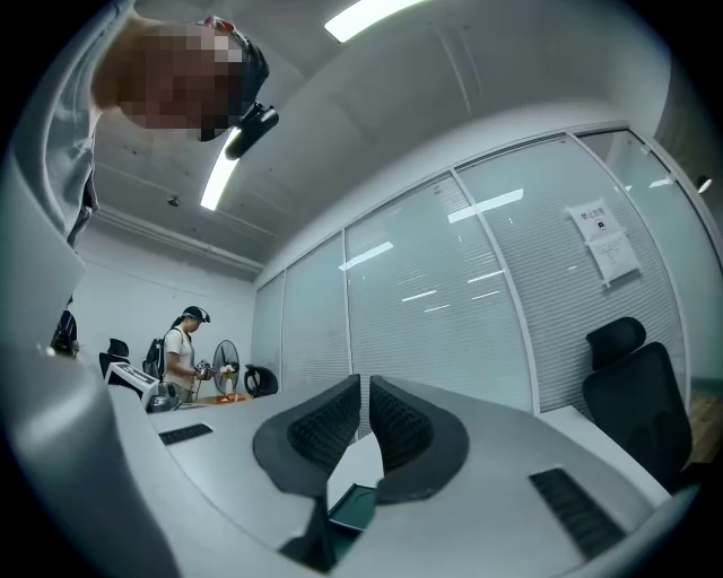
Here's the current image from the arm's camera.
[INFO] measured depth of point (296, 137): 5.9 ft
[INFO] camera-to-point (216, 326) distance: 7.9 ft
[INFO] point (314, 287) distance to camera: 6.0 ft
